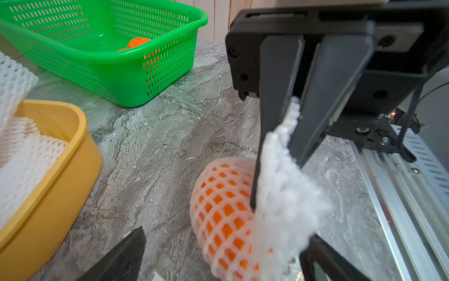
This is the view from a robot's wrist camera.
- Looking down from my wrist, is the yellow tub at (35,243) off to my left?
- Yes.
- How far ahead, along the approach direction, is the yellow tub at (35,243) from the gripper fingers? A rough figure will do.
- 0.01 m.
